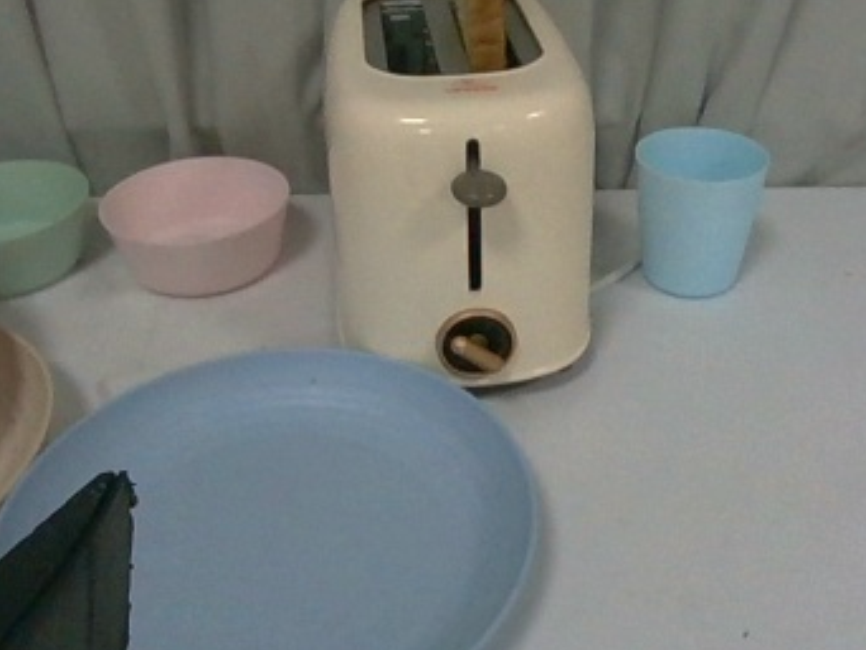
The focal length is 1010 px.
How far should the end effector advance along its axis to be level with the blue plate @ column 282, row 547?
23.9 cm.
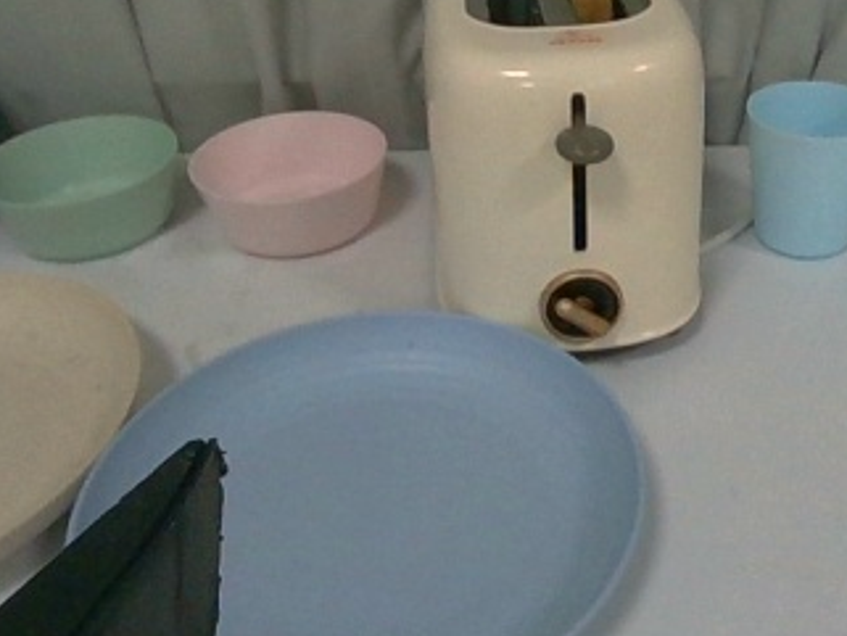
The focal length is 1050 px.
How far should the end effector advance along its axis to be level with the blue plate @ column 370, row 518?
24.0 cm.
